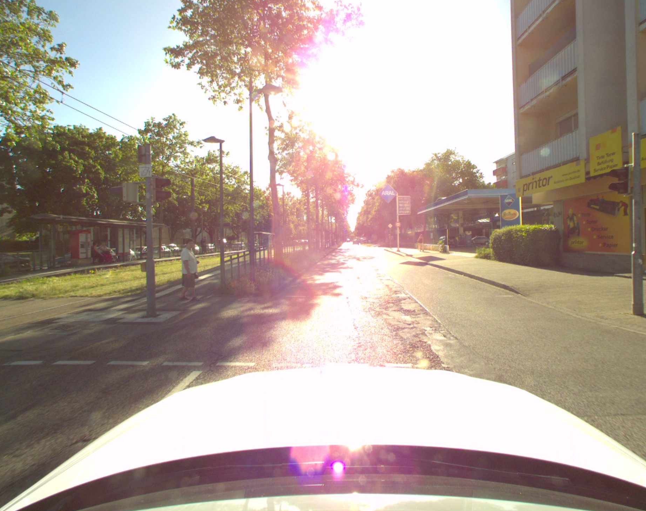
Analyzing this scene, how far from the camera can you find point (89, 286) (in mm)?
11837

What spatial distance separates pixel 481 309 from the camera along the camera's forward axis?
7.20 metres

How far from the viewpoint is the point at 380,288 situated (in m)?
10.4

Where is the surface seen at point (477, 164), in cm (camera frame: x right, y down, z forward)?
(3058, -1776, 6448)

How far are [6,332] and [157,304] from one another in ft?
8.49

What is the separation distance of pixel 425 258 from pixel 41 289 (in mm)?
20566

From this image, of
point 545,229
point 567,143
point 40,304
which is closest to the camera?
point 40,304

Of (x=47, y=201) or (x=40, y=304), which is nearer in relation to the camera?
(x=40, y=304)

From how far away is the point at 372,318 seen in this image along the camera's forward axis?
6564mm

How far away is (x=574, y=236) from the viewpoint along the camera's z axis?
1346cm

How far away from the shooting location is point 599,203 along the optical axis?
39.5 feet

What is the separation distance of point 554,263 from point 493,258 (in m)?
4.05

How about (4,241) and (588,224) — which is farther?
(4,241)

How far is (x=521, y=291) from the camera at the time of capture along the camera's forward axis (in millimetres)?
9174

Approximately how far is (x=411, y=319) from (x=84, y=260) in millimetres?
20064

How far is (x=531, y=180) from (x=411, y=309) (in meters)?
10.00

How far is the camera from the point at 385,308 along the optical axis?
24.1 ft

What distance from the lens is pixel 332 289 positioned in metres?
10.3

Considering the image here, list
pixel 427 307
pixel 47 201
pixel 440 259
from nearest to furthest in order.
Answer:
1. pixel 427 307
2. pixel 440 259
3. pixel 47 201

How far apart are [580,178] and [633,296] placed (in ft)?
15.9

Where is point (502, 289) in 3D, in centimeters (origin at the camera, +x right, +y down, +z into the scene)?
(531, 98, 976)

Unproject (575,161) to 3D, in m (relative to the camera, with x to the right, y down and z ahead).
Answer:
(8.59, -3.15, 10.87)

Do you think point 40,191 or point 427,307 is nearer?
point 427,307
